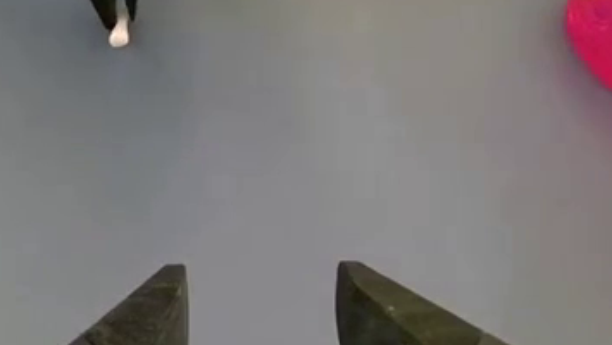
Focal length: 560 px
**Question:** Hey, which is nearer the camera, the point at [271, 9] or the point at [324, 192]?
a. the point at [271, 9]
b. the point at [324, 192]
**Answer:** b

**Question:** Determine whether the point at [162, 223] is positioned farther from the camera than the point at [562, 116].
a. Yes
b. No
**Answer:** b

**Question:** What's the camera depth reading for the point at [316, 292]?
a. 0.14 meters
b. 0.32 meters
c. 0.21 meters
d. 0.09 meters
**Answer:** c

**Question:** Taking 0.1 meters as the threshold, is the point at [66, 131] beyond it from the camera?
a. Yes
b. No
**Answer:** a

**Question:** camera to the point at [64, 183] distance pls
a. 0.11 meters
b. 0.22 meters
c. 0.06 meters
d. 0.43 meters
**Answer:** b

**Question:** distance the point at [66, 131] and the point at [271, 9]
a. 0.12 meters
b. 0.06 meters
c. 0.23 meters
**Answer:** a

